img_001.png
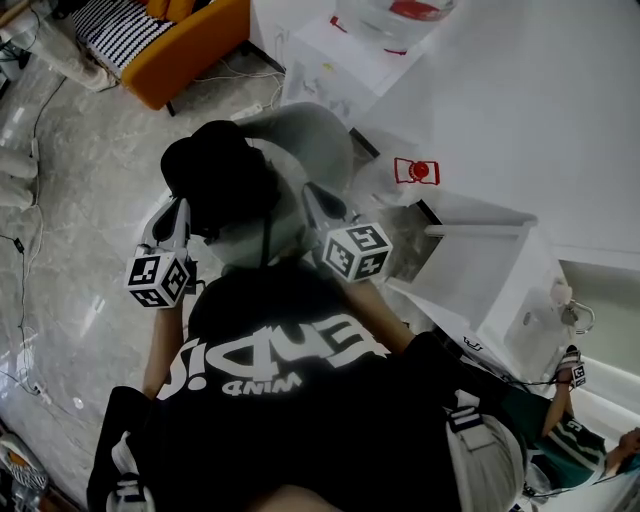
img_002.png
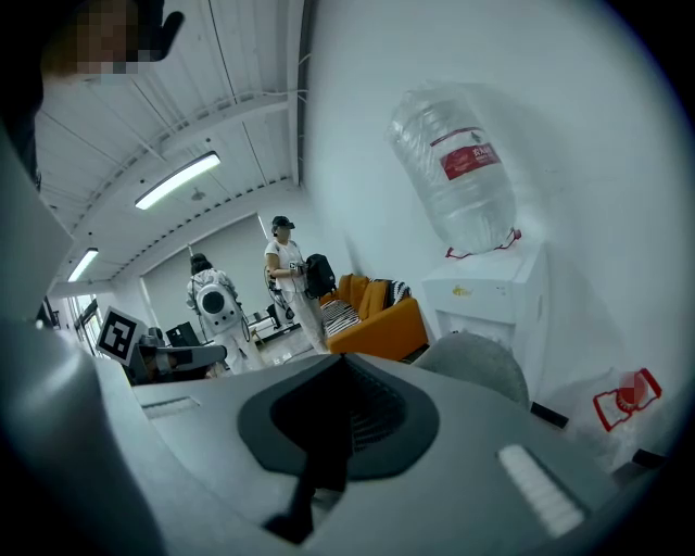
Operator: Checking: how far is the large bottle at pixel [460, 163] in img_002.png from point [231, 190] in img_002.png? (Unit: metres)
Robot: approximately 3.39 m
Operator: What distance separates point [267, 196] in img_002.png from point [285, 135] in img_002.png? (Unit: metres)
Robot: approximately 1.32 m
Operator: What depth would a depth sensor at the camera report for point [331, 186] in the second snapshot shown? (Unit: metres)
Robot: approximately 1.65 m
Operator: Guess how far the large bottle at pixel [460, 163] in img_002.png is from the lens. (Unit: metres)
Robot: approximately 0.28 m
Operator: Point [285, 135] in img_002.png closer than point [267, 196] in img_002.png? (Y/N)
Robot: Y
